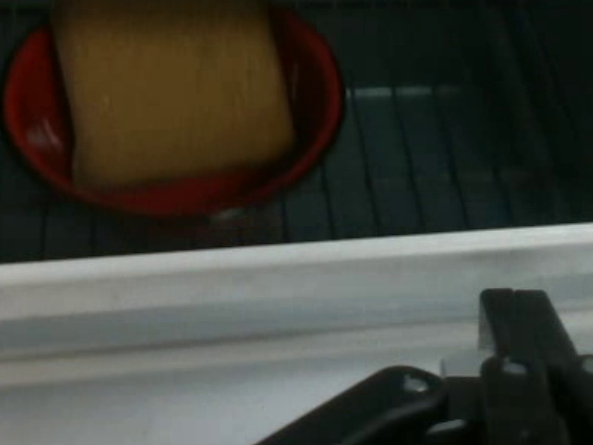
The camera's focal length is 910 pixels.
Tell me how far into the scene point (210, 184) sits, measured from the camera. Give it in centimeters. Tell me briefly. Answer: It's 45.4cm away.
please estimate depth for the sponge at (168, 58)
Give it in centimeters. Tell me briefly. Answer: Around 43.2cm.
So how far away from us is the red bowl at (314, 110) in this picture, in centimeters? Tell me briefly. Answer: 45.1cm or so.
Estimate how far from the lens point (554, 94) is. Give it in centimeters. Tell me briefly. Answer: Its depth is about 48.7cm.
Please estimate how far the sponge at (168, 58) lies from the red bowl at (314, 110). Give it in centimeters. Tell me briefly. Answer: Somewhere around 7.5cm.
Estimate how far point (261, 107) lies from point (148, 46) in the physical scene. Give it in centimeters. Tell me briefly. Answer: About 6.0cm.
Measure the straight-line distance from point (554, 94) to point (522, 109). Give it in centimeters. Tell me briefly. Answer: approx 2.4cm
